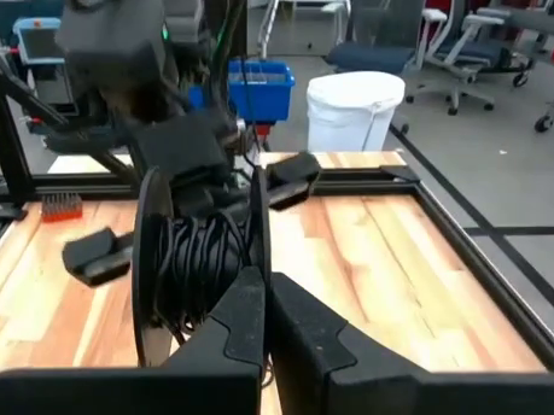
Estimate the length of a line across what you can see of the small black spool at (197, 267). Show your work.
Actual size ≈ 4.0 cm
Edge pixels: (132, 267), (270, 267)
Size in pixels = 270 - 132 = 138 px
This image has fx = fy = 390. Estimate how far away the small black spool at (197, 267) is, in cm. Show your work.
Distance from the camera = focal length * actual size / size in pixels = 390 * 4.0 / 138 = 11.3 cm
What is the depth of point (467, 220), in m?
1.948
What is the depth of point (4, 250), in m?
0.602
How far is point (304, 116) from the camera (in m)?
2.861
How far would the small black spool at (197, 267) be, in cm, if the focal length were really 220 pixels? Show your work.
Distance from the camera = focal length * actual size / size in pixels = 220 * 4.0 / 138 = 6.4 cm
